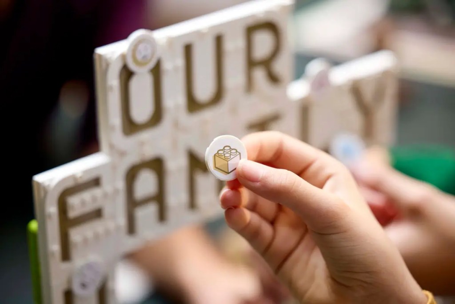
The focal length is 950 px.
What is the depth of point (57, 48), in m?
0.495
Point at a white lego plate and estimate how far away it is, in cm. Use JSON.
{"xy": [225, 156], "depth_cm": 33.8}
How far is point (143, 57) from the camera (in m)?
0.372
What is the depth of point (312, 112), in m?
0.449
